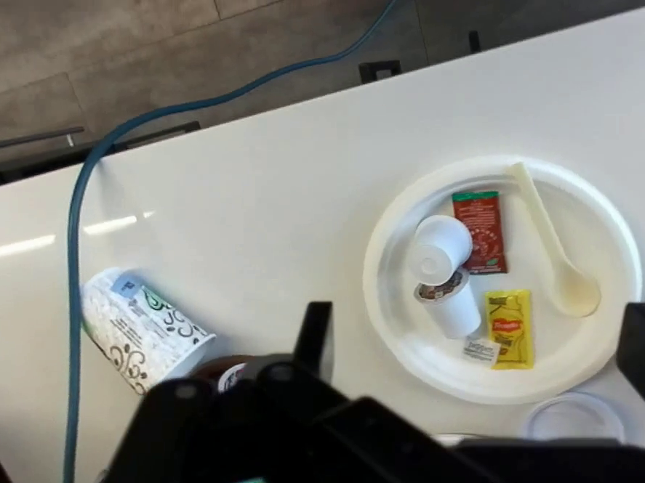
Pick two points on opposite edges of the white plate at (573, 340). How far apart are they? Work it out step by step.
Actual size ≈ 22.1 cm
Edges: (445, 392), (553, 164)
Size in pixels = √((553 − 445)² + (392 − 164)²) = 252 px
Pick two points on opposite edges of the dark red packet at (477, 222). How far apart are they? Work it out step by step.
Actual size ≈ 7.0 cm
Edges: (474, 192), (484, 274)
Size in pixels = √((484 − 474)² + (274 − 192)²) = 83 px
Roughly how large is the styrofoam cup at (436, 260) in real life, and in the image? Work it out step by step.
Actual size ≈ 6.0 cm
Edges: (428, 285), (451, 216)
Size in pixels = √((451 − 428)² + (285 − 216)²) = 73 px
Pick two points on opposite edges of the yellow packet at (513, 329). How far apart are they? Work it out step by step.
Actual size ≈ 3.6 cm
Edges: (489, 331), (531, 328)
Size in pixels = √((531 − 489)² + (331 − 328)²) = 42 px
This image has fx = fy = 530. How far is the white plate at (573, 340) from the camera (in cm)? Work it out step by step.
Distance = focal length × actual size ÷ size in pixels = 530 × 22.1 ÷ 252 = 46.5 cm
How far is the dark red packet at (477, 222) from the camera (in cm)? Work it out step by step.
Distance = focal length × actual size ÷ size in pixels = 530 × 7.0 ÷ 83 = 44.7 cm
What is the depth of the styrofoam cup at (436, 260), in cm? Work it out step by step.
Distance = focal length × actual size ÷ size in pixels = 530 × 6.0 ÷ 73 = 43.6 cm
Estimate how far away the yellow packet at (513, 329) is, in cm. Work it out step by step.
Distance = focal length × actual size ÷ size in pixels = 530 × 3.6 ÷ 42 = 45.4 cm
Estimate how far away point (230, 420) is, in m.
0.11
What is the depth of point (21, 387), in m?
0.62
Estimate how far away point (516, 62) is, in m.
0.40
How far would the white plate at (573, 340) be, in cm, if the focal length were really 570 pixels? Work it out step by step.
Distance = focal length × actual size ÷ size in pixels = 570 × 22.1 ÷ 252 = 50.0 cm
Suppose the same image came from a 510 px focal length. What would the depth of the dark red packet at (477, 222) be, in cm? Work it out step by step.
Distance = focal length × actual size ÷ size in pixels = 510 × 7.0 ÷ 83 = 43.0 cm
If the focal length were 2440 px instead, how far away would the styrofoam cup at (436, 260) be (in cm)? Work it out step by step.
Distance = focal length × actual size ÷ size in pixels = 2440 × 6.0 ÷ 73 = 200.5 cm
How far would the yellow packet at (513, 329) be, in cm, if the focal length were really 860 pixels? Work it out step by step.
Distance = focal length × actual size ÷ size in pixels = 860 × 3.6 ÷ 42 = 73.7 cm
